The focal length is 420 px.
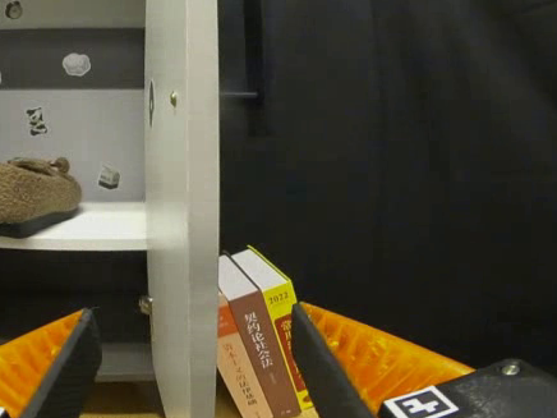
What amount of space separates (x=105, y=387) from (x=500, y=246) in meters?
0.752

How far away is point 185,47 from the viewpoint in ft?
0.517

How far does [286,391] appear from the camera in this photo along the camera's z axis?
1.857 ft

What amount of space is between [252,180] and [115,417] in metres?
0.560

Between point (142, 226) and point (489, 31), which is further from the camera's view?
point (489, 31)

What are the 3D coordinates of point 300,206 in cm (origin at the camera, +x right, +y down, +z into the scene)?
(4.9, -0.5, 88.1)

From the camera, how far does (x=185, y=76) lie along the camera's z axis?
0.527 ft

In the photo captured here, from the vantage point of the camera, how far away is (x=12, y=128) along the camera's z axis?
0.551 metres

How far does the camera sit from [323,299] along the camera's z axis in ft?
3.163

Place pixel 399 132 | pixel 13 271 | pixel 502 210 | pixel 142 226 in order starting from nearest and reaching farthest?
pixel 142 226, pixel 13 271, pixel 502 210, pixel 399 132

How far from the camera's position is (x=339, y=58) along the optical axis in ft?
2.792

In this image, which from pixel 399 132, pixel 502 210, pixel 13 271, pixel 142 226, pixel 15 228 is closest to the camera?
pixel 15 228

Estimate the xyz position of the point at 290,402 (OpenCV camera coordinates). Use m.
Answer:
(0.037, 0.344, 0.577)

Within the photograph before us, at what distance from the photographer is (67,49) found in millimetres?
552

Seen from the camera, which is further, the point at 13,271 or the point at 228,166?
the point at 228,166

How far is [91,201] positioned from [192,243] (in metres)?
0.531

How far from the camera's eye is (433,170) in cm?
85.9

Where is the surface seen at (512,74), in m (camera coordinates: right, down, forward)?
(0.478, -0.254, 0.671)

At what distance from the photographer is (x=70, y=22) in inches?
21.27

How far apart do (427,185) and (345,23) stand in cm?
45.4

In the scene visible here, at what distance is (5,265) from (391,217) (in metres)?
0.813

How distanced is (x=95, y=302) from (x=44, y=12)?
552 millimetres
